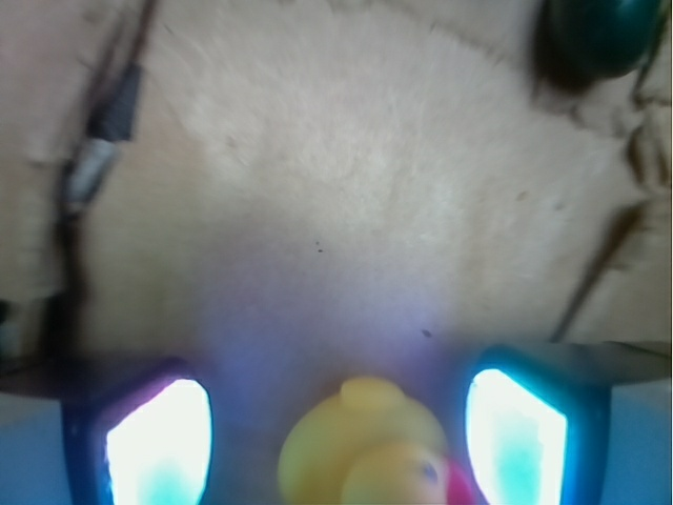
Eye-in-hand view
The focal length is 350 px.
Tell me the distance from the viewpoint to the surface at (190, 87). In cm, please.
Approximately 6.6 cm.
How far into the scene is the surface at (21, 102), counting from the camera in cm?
Approximately 6.1 cm.
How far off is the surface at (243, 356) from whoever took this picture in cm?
Approximately 7.3 cm.
